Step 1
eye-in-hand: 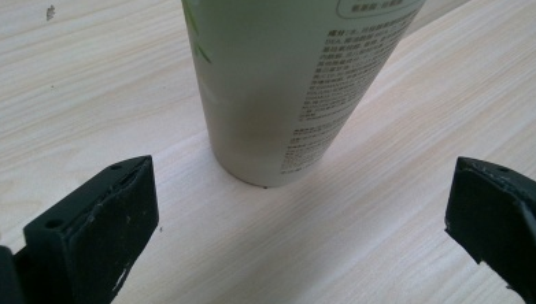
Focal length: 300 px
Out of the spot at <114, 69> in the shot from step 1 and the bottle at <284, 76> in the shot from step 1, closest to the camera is the bottle at <284, 76> in the shot from step 1.
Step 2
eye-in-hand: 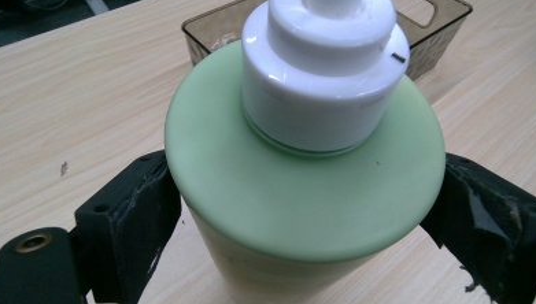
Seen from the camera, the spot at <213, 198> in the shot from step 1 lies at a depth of 18.6 cm.
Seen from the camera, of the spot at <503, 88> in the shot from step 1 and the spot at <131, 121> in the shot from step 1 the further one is the spot at <503, 88> in the shot from step 1.
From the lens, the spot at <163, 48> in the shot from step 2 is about 37.4 cm away.
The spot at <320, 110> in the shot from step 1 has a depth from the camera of 11.8 cm.
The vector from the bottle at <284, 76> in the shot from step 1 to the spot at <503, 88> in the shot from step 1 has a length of 23.6 cm.
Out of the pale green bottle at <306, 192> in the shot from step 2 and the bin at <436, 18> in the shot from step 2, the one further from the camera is the bin.
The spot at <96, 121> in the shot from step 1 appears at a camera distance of 20.0 cm.
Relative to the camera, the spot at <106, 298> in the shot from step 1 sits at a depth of 6.7 cm.
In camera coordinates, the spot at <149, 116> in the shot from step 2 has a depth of 31.6 cm.
